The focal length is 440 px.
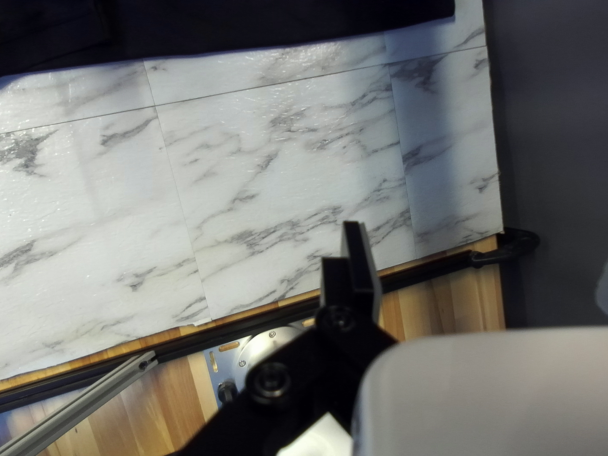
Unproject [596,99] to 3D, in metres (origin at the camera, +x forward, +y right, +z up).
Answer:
(0.547, 0.357, 0.156)

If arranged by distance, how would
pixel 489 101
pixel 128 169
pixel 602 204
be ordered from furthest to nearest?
pixel 489 101
pixel 602 204
pixel 128 169

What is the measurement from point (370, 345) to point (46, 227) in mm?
513

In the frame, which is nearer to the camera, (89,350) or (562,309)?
(89,350)

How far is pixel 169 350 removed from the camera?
56.0 centimetres

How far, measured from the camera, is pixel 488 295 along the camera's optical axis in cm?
71.1

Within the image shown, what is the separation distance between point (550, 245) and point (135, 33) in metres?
0.628

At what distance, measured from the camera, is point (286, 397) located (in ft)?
0.303

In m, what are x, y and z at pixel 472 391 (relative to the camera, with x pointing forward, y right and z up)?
(0.070, 0.026, -0.026)

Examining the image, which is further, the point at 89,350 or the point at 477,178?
the point at 477,178

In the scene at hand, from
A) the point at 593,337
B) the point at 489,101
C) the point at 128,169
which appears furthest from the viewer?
the point at 489,101

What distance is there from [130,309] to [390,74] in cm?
45.3

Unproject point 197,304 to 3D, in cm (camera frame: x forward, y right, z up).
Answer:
(57.2, -13.7, -9.8)

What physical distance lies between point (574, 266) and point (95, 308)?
65.0 cm

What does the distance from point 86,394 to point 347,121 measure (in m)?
0.444

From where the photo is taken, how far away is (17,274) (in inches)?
19.88

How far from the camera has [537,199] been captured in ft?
2.178

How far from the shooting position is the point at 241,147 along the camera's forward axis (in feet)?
1.823

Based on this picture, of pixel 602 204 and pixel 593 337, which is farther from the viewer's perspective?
pixel 602 204

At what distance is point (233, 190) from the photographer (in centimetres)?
56.1

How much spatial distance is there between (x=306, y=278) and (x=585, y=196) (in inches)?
15.23

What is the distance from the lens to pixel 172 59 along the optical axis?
51.5 cm

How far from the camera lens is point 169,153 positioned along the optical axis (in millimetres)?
532
